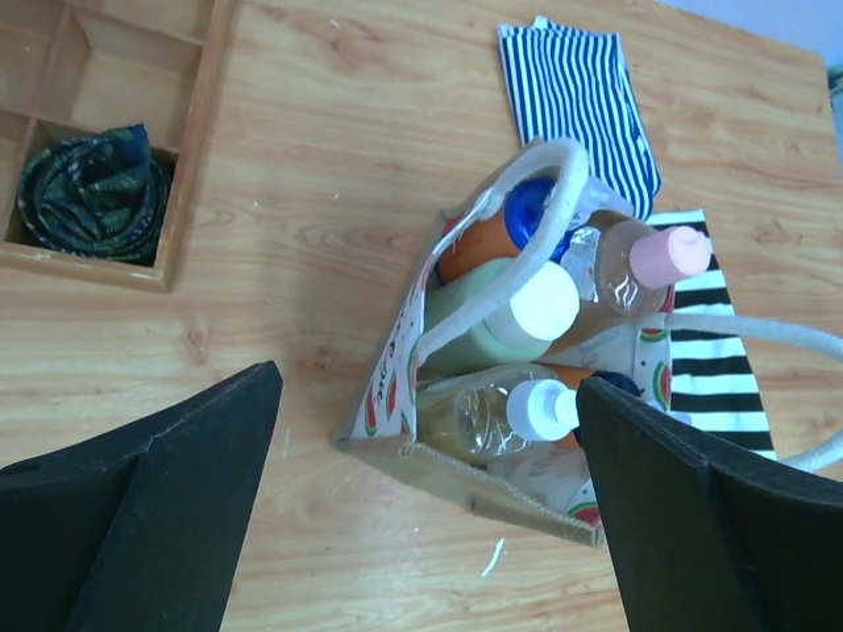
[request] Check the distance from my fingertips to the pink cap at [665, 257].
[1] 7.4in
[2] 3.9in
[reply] 1
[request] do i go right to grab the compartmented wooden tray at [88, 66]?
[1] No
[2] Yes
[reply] 1
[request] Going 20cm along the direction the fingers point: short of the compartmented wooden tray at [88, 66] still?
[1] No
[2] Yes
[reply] 2
